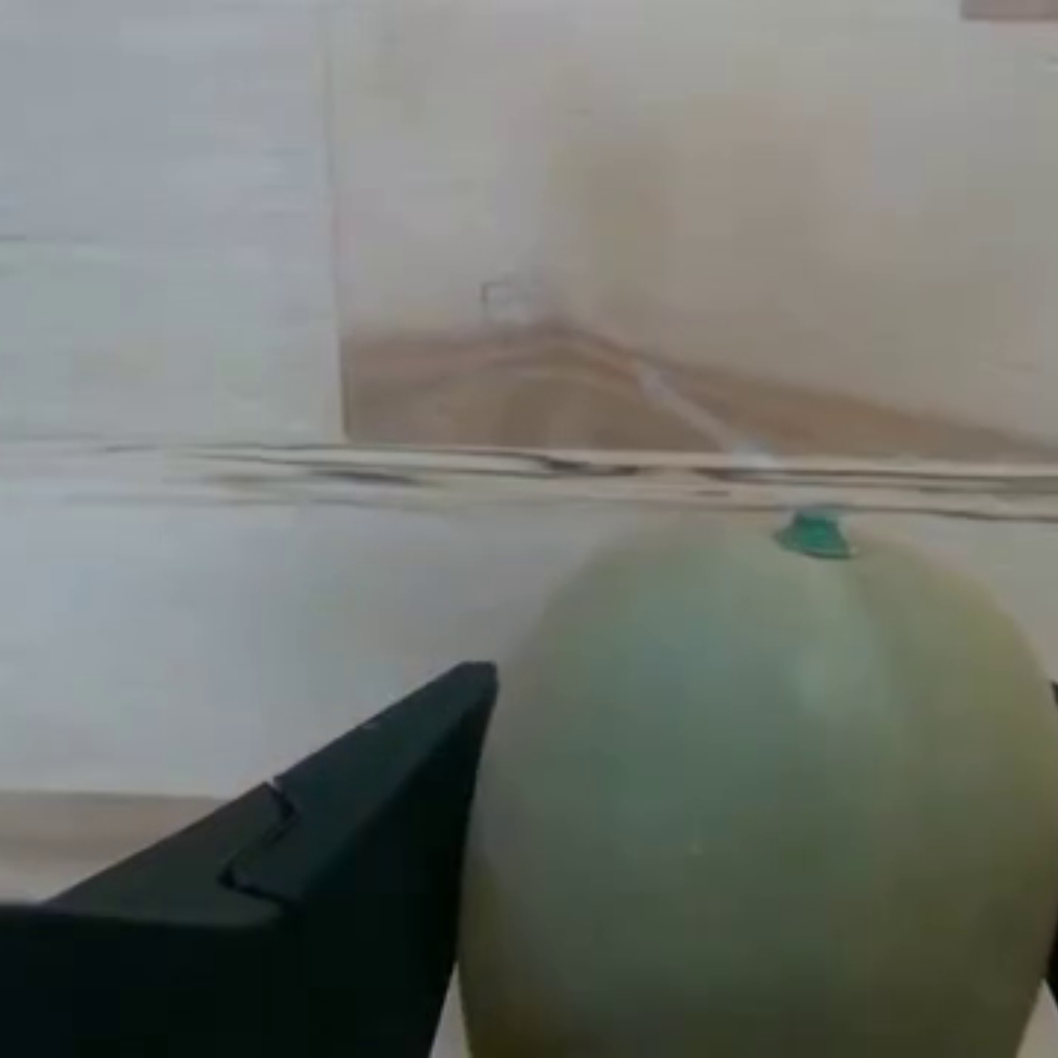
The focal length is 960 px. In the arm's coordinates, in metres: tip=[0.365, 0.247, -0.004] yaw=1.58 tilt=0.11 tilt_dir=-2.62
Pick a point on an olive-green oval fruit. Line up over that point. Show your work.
Olive-green oval fruit: pixel (771, 733)
Going straight down, the gripper lands at: (749, 692)
Offset right in the image ~ 0.000 m
Offset up in the image ~ 0.013 m (measured in the arm's xy plane; from this camera angle, the point appears below the landing spot)
Image right, in the arm's axes = (cos(yaw), sin(yaw)) = (cos(1.58), sin(1.58)) = (-0.009, 1.000)
Image up, in the arm's axes = (-sin(yaw), cos(yaw)) = (-1.000, -0.009)
Move = offset right * image right + offset up * image up = 0.000 * (-0.009, 1.000) + 0.013 * (-1.000, -0.009) = (-0.013, 0.000) m
Target = tip + move = (0.365, 0.247) + (-0.013, 0.000) = (0.352, 0.247) m
Length of the move = sqrt((-0.013)**2 + 0.000**2) = 0.013 m
Lined up already (within 0.02 m)? 0.013 < 0.02, so yes
